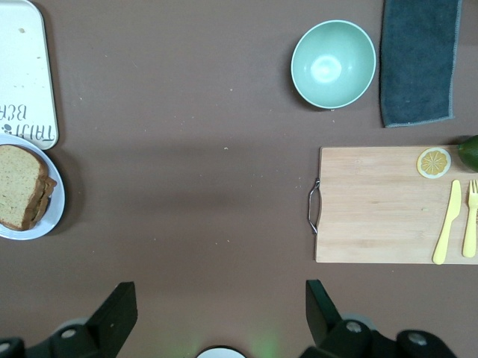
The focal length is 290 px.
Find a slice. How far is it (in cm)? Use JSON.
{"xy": [27, 186], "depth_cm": 52.8}
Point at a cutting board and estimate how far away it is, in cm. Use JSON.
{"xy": [382, 212], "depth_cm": 56.1}
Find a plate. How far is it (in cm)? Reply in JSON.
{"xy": [50, 219], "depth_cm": 58.2}
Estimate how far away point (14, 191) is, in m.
0.53
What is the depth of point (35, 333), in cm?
69.9
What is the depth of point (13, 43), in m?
0.53
